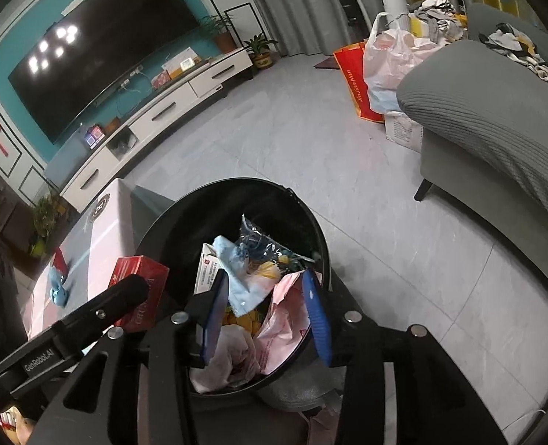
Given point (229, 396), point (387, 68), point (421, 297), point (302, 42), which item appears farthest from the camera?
point (302, 42)

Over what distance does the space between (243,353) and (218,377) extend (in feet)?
0.135

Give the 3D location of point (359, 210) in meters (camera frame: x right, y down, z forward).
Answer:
(0.267, -0.036, 0.674)

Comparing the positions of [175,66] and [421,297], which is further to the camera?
[175,66]

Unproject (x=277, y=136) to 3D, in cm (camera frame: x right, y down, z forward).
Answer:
(1.8, -42.8, 107.1)

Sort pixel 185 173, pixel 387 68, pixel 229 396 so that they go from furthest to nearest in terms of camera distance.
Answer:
pixel 185 173, pixel 387 68, pixel 229 396

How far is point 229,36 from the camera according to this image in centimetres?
154.7

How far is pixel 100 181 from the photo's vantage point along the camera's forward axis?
56.87 inches

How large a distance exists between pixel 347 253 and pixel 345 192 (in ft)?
0.740

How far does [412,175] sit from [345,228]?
12.46 inches

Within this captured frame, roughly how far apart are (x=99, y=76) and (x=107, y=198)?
67.97 inches

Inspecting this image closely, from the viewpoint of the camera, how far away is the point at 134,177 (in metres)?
1.508

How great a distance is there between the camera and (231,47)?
161.3 cm

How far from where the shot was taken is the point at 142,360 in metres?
0.063

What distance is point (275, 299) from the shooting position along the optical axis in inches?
7.27

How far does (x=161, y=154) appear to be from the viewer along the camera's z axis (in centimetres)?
152.2

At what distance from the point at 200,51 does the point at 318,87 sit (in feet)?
4.093

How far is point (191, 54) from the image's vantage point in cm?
153.5

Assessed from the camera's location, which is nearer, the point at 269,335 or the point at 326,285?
the point at 326,285

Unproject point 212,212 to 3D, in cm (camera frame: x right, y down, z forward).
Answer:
(-7.9, -1.2, 28.6)

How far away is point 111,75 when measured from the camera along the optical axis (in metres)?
1.210

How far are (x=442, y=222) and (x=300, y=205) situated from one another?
590 millimetres

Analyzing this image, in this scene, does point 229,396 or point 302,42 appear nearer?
point 229,396
